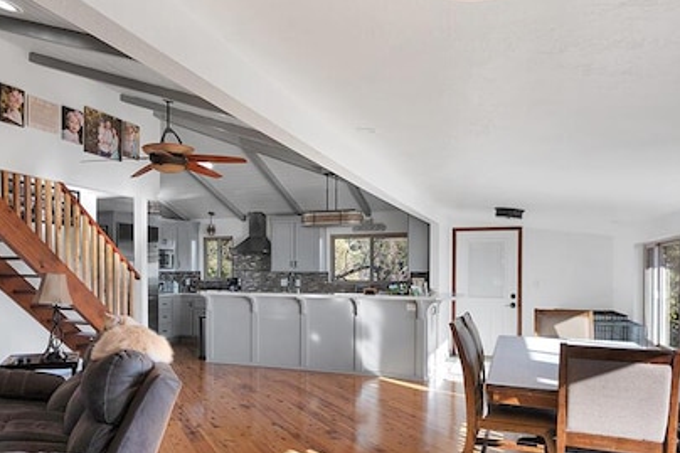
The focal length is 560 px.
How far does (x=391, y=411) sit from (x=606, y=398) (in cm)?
275

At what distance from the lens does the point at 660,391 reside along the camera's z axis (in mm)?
2530

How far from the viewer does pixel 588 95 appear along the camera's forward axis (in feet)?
8.29

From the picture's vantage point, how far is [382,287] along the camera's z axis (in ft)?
31.7

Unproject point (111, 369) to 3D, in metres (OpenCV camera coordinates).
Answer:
(-1.00, 0.62, 2.29)

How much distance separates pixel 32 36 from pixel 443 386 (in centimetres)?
531

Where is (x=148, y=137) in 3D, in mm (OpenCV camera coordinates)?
(-2631, -1220, 7515)

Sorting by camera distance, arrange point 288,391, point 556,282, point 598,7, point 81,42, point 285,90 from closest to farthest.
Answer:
1. point 598,7
2. point 285,90
3. point 81,42
4. point 288,391
5. point 556,282

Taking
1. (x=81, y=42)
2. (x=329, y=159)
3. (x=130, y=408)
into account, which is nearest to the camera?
(x=130, y=408)

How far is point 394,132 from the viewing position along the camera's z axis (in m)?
3.51

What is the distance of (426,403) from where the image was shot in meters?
5.43

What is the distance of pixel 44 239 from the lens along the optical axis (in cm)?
504

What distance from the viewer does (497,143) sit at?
3552 millimetres

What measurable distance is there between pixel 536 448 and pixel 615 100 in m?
2.17

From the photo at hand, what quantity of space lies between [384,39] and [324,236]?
25.8 feet

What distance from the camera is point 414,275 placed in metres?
9.18

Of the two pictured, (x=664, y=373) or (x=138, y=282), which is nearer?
(x=664, y=373)

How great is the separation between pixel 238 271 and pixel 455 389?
5566 mm

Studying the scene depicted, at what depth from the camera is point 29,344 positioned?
5980 millimetres

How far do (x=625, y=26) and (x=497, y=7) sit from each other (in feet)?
1.28

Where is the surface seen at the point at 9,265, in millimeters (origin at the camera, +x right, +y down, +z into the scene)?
(-3587, 409, 5638)

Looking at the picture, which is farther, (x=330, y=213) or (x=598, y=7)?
(x=330, y=213)
